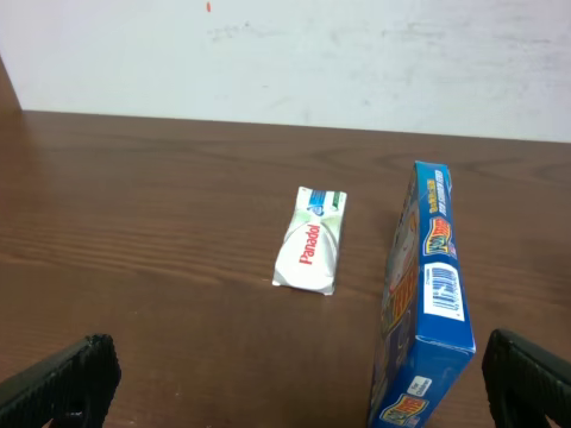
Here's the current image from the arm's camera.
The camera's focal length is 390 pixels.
The surface at (123, 340) appears at a camera distance of 28.7 cm.
The surface at (439, 80) and the surface at (194, 398) sit about 50.8 cm from each other.
The camera is separated from the surface at (513, 256) by 36.0 cm.
Of the surface at (194, 398) and the surface at (282, 55), the more distant from the viewpoint is the surface at (282, 55).
The surface at (516, 157) lies at roughly 52.9 cm from the camera.
